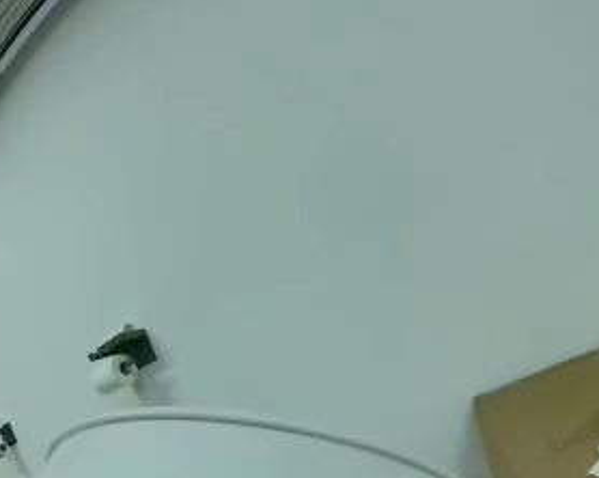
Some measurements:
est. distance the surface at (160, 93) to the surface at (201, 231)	0.429 meters
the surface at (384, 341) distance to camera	0.644 meters
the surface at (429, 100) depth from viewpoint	0.690 meters
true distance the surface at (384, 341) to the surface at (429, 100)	0.514 meters
